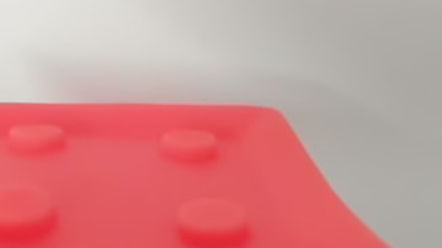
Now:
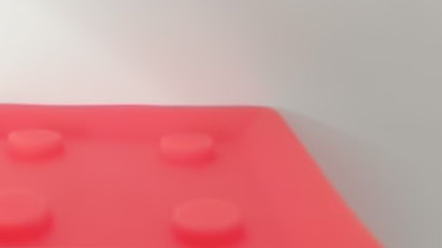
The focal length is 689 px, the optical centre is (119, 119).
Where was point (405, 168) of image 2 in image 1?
[338, 107]
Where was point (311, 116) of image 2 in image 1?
[265, 66]
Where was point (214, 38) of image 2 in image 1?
[190, 6]
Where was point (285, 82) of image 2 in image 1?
[245, 40]
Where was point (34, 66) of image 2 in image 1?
[52, 27]
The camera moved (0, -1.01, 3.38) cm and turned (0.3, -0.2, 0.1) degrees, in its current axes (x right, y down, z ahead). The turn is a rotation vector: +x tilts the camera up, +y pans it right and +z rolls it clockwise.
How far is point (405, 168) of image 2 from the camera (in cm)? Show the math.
Same point in image 1: (338, 107)
Lens distortion: small
Without the rotation = (338, 107) rotated by (-0.3, 0.2, -0.1) degrees = (341, 110)
Shift in x = 341 - 405 = -64 px
Pixels from centre = 341 - 119 = 222 px
Depth = (focal length * move right - pixels from centre * move ahead) / shift = (689 * 0 - 222 * 3.38) / (-64) = (0 - 750.36) / (-64) = -750.36 / (-64) = 11.7 cm
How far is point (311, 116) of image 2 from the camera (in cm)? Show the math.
Same point in image 1: (265, 66)
Lens distortion: small
Without the rotation = (265, 66) rotated by (-0.3, 0.2, -0.1) degrees = (267, 69)
Shift in y = 69 - 116 = -47 px
Pixels from centre = 69 - 119 = -50 px
Depth = (focal length * move down - pixels from centre * move ahead) / shift = (689 * (-1.01) - (-50) * 3.38) / (-47) = (-695.89 - (-169)) / (-47) = -526.89 / (-47) = 11.2 cm
